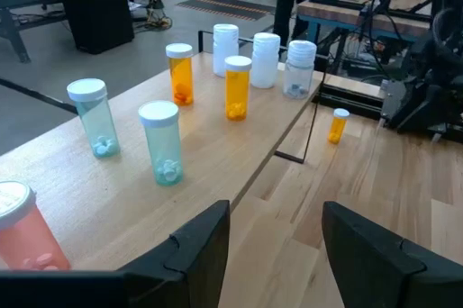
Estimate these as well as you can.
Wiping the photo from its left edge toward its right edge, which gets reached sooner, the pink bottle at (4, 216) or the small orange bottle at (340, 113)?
The pink bottle.
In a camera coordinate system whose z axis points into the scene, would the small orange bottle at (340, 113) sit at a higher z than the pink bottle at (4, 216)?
Yes.
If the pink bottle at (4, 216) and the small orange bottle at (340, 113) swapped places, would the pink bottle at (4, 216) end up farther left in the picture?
No.
